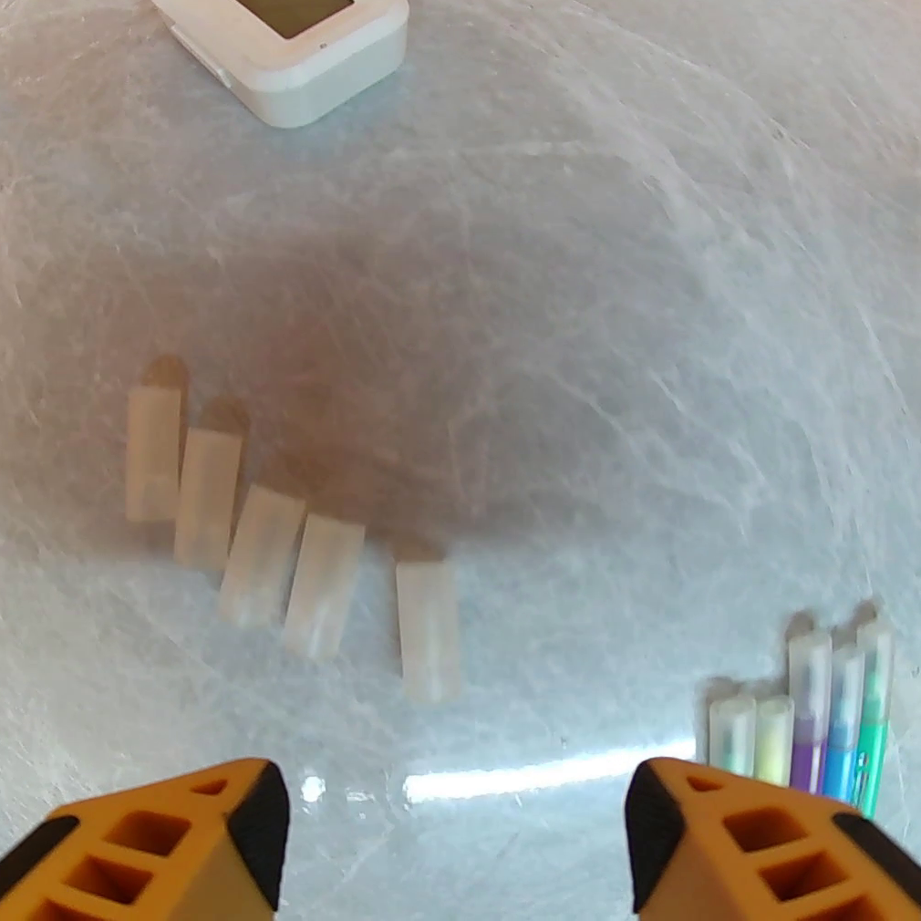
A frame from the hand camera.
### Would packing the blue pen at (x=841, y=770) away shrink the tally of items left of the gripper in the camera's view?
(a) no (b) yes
a

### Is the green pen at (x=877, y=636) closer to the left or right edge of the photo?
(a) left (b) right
b

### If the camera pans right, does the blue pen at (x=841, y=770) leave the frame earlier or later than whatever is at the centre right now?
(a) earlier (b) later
b

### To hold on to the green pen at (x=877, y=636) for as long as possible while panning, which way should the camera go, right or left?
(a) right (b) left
a

